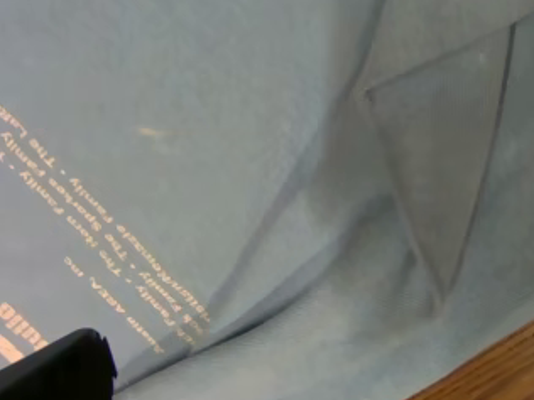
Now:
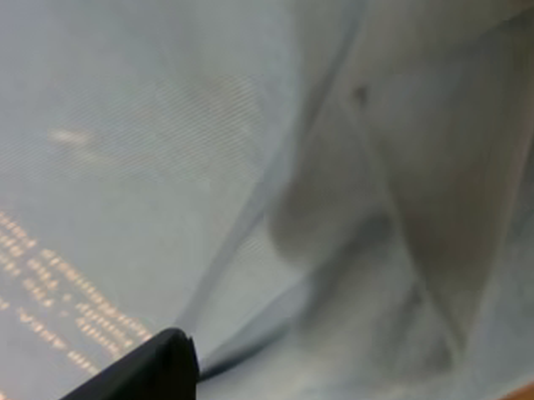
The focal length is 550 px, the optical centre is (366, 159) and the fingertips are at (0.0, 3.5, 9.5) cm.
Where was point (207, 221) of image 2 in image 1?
[251, 201]
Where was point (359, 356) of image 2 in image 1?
[367, 311]
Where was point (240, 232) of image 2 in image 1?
[277, 209]
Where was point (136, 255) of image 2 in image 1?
[192, 229]
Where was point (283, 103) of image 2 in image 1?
[313, 106]
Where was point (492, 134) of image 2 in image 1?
[466, 130]
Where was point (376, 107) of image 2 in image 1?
[381, 106]
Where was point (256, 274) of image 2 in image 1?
[287, 243]
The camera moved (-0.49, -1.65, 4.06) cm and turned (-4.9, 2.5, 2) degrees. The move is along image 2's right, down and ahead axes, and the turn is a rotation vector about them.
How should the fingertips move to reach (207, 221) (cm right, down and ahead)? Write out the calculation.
In image 1: (251, 201)
Lens distortion: small
Without the rotation = (251, 201) rotated by (4.9, -2.5, -2) degrees = (227, 159)
Shift in y = 159 - 221 = -62 px
Pixels from centre = 159 - 159 = 0 px
Depth = (focal length * move down - pixels from centre * move ahead) / shift = (550 * (-1.65) - 0 * 4.06) / (-62) = (-907.5 - 0) / (-62) = -907.5 / (-62) = 14.6 cm
Right of the camera = (x - centre x) * depth / focal length = (207 - 366) * 14.6 / 550 = -4.2 cm
Down from the camera = (y - centre y) * depth / focal length = (221 - 159) * 14.6 / 550 = 1.6 cm
From the fingertips = (right, down, depth) - fingertips = (-4.2, 1.6, 14.6) - (0.0, 3.5, 9.5) = (-4.2, -1.9, 5.1) cm
If I closed now, would that point be between the fingertips? no
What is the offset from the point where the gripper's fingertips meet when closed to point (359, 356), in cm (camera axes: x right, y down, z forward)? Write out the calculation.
In image 1: (367, 311)
Lens distortion: small
Without the rotation = (367, 311) rotated by (4.9, -2.5, -2) degrees = (348, 262)
Shift in y = 262 - 356 = -94 px
Pixels from centre = 262 - 159 = 103 px
Depth = (focal length * move down - pixels from centre * move ahead) / shift = (550 * (-1.65) - 103 * 4.06) / (-94) = (-907.5 - 418.18) / (-94) = -1325.68 / (-94) = 14.1 cm
Right of the camera = (x - centre x) * depth / focal length = (359 - 366) * 14.1 / 550 = -0.2 cm
Down from the camera = (y - centre y) * depth / focal length = (356 - 159) * 14.1 / 550 = 5.1 cm
From the fingertips = (right, down, depth) - fingertips = (-0.2, 5.1, 14.1) - (0.0, 3.5, 9.5) = (-0.2, 1.6, 4.6) cm
If I closed now, would that point be between the fingertips? no
